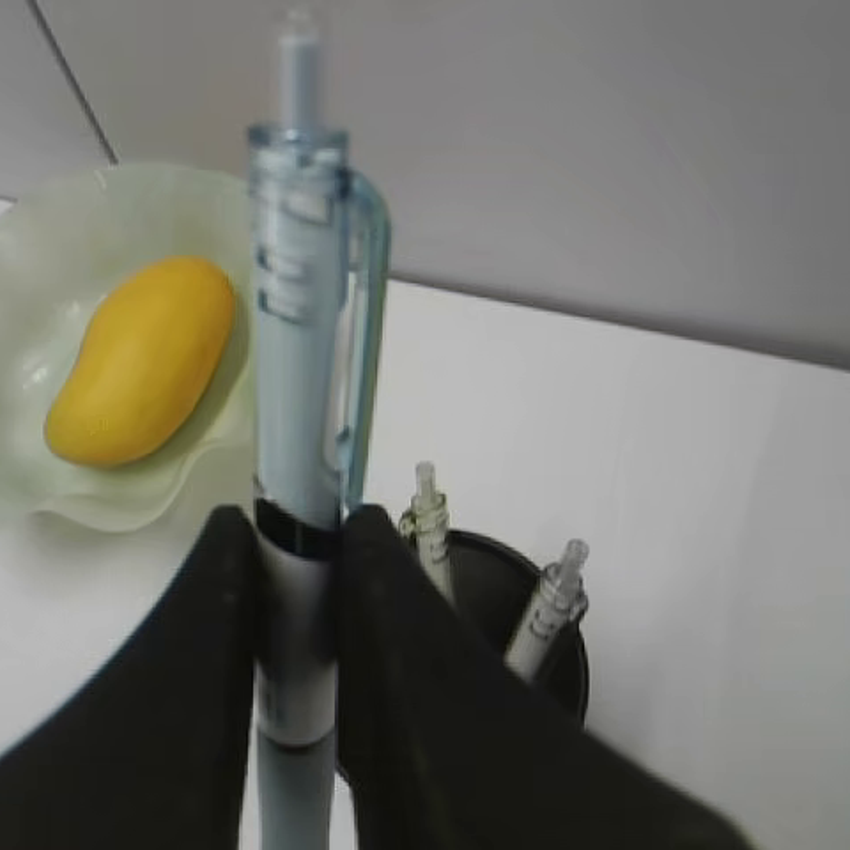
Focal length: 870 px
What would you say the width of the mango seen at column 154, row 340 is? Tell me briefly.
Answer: About 2.4 inches.
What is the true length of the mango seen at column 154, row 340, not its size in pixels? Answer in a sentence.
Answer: It's about 4.4 inches long.
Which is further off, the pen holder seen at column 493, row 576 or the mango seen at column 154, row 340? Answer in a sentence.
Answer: That would be the mango.
